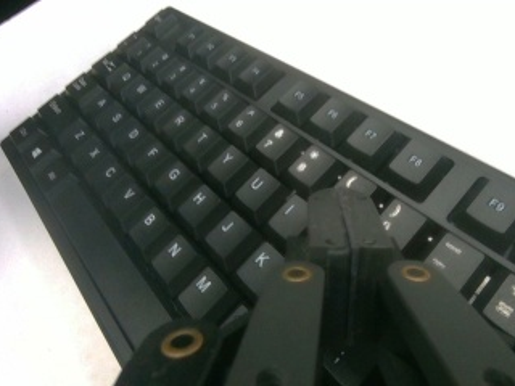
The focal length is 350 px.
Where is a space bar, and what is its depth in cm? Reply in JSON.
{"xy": [134, 304], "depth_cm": 11.9}
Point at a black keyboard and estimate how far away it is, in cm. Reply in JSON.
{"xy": [174, 156], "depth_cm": 14.9}
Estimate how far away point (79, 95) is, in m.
0.19
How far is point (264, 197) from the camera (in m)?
0.12
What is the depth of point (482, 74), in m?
0.16
